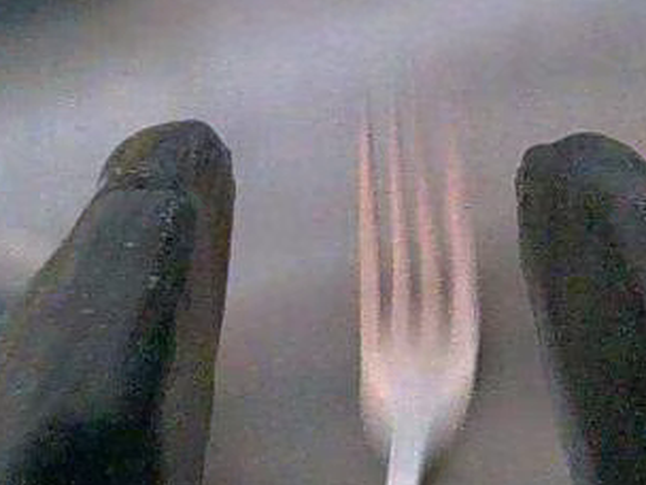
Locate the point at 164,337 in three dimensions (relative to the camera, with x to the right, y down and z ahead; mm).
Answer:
(-12, 7, 65)

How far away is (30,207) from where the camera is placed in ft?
0.77

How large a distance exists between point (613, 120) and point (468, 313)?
61 mm

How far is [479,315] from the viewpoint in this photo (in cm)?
16.1

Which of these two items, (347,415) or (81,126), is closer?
(347,415)

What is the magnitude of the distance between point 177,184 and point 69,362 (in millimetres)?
24

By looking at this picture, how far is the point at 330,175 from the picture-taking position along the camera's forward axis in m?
0.20

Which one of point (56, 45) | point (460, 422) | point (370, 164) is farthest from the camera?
point (56, 45)

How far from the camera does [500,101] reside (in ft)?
0.68

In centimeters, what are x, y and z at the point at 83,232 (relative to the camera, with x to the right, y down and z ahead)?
(-2.1, -0.1, 7.5)

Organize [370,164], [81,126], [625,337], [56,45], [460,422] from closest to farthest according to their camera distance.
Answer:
[625,337]
[460,422]
[370,164]
[81,126]
[56,45]

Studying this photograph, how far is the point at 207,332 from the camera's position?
78 mm

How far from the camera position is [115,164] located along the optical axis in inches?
3.57

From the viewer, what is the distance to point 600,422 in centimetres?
8.0

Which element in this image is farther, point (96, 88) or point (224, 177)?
point (96, 88)

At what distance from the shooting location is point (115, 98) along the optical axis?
0.27 meters

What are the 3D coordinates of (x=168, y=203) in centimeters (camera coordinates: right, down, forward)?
(-1.4, -0.4, 7.7)

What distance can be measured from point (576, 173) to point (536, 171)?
0.046ft

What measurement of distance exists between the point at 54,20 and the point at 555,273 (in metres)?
0.28

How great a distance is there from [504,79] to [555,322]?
129mm

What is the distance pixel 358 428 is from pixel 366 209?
0.180 ft

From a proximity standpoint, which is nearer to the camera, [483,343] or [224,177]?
[224,177]

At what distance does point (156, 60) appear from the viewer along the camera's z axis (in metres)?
0.28
